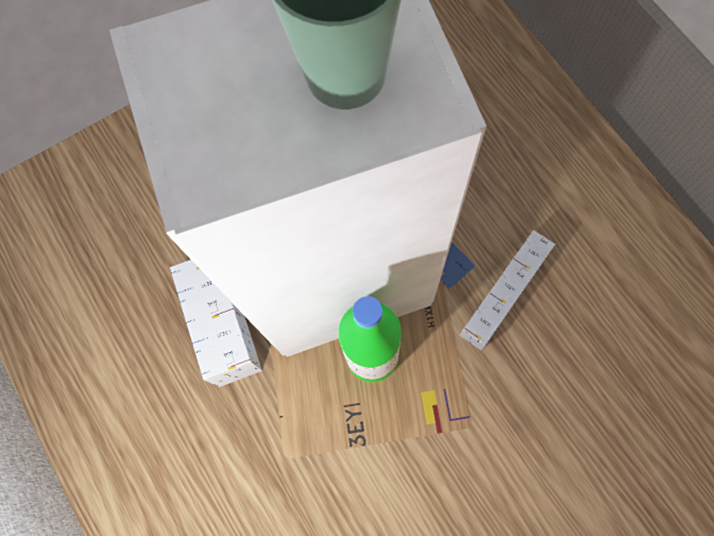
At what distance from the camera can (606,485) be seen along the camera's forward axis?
2.917ft

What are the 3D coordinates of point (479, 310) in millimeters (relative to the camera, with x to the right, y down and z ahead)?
(177, 60, 925)

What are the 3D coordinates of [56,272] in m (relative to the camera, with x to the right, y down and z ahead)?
(-0.463, 0.007, 1.013)

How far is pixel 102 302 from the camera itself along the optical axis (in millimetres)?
996

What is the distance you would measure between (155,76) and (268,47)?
3.40 inches

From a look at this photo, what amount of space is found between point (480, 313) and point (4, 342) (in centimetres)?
70.9

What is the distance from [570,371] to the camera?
3.072 ft

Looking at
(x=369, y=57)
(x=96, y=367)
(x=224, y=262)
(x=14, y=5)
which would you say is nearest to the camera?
(x=369, y=57)

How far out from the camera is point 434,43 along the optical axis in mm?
485

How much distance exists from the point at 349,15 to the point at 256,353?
23.79 inches

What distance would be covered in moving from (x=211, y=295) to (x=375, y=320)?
0.324 metres

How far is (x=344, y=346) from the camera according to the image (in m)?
0.765

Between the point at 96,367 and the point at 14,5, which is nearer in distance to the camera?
the point at 96,367

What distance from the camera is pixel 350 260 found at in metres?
0.633

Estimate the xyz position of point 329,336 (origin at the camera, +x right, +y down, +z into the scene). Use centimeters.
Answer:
(-3.9, 9.9, 93.1)

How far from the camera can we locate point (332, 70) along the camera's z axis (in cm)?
41.5

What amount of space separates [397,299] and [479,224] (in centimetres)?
22.9

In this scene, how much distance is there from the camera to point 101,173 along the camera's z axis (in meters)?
1.059

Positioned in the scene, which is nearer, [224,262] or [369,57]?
[369,57]

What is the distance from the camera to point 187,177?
0.462 metres

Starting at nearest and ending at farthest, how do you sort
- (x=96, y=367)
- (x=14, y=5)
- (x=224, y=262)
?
(x=224, y=262)
(x=96, y=367)
(x=14, y=5)

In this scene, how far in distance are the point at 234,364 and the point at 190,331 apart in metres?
0.077
